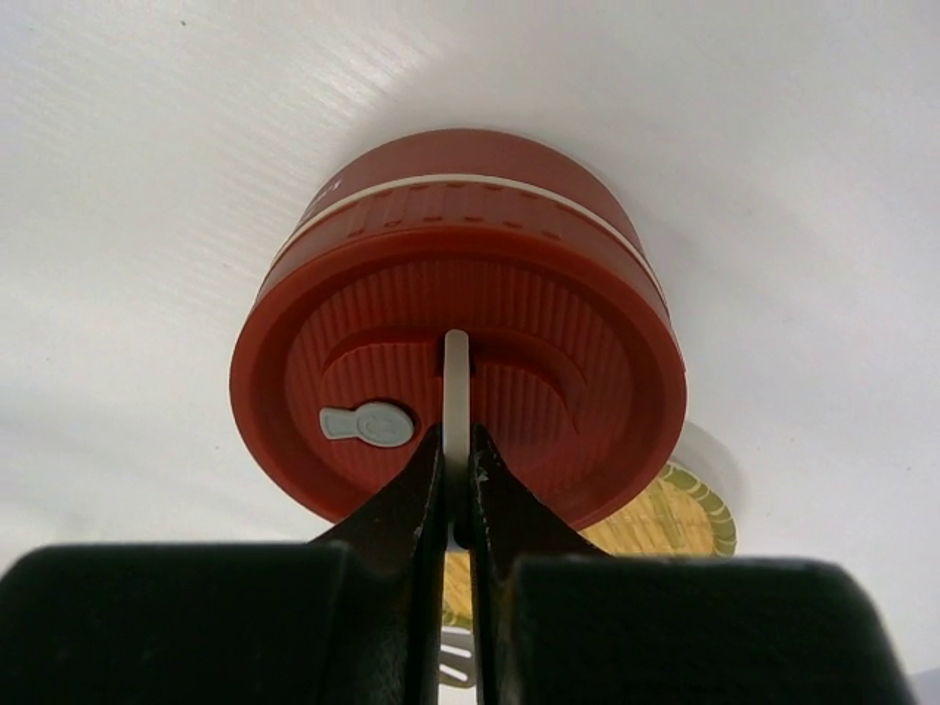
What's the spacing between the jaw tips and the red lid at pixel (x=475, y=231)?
2.3 in.
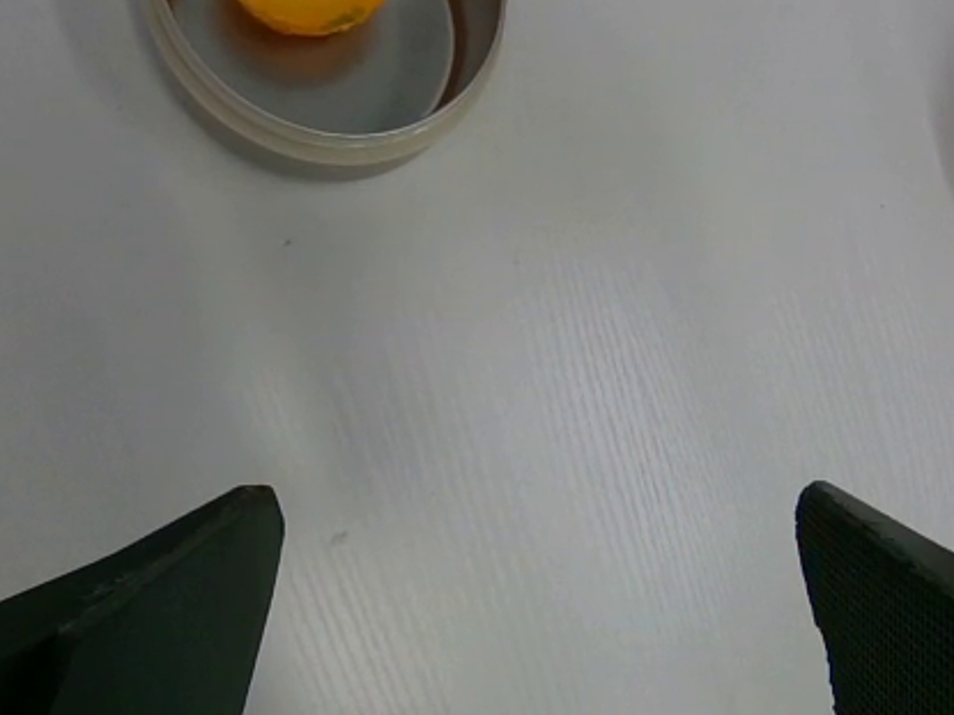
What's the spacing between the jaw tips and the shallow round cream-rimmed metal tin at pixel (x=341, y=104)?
8.7 in.
